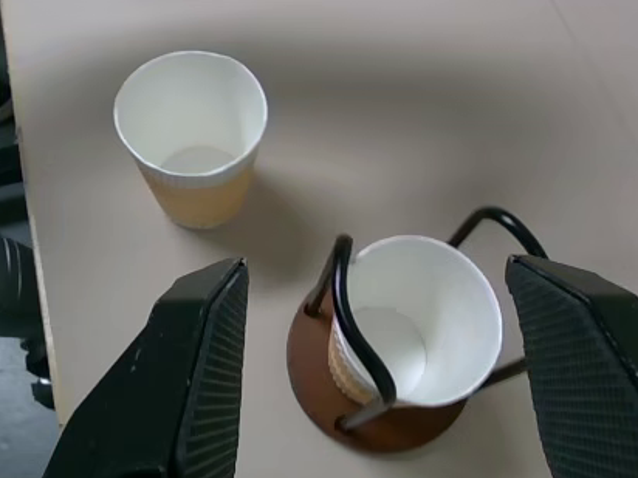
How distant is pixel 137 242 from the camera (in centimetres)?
34.9

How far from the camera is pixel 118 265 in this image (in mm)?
342

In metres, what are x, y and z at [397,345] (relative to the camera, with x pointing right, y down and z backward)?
(0.041, 0.056, -0.322)

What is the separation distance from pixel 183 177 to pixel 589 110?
0.948 feet

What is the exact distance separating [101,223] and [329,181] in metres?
0.136

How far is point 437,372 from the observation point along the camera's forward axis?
298mm

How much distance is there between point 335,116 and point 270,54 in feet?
0.204

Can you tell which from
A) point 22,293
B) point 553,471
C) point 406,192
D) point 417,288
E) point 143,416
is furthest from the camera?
point 22,293

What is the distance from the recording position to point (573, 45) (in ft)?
1.431

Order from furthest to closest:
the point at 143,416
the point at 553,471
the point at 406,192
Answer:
the point at 406,192
the point at 553,471
the point at 143,416

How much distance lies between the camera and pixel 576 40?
1.435 feet

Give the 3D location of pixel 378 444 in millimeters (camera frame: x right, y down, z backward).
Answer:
(31, 107, -321)

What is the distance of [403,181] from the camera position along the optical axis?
15.05 inches

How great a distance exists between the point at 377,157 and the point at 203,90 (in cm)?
12.0

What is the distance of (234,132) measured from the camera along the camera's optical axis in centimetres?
34.8

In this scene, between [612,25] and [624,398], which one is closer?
[624,398]

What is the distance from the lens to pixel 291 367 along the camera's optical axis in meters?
0.330

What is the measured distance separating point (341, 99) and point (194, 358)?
1.131 feet

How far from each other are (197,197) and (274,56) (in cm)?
14.0

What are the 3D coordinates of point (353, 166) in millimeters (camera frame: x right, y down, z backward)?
(22, -45, -382)

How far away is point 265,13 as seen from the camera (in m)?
0.415

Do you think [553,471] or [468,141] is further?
[468,141]

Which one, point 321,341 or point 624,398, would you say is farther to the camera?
point 321,341
